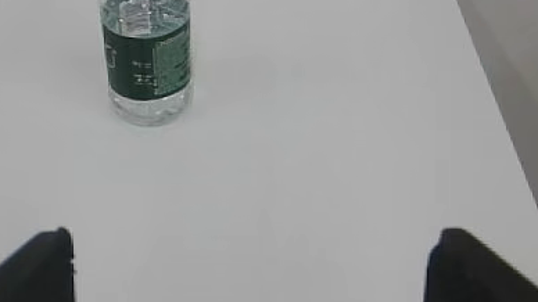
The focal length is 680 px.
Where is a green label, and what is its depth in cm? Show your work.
Position in the image: (147, 68)
Endpoints: (107, 66), (189, 58)
Span in pixels = √((189 − 107)² + (66 − 58)²) = 82 px
Real span ≈ 5.7 cm
Depth = focal length × real span ÷ span in pixels = 680 × 5.7 ÷ 82 = 47.3 cm
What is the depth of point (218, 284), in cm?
40.7
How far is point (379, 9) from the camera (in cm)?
62.9
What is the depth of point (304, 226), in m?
0.442
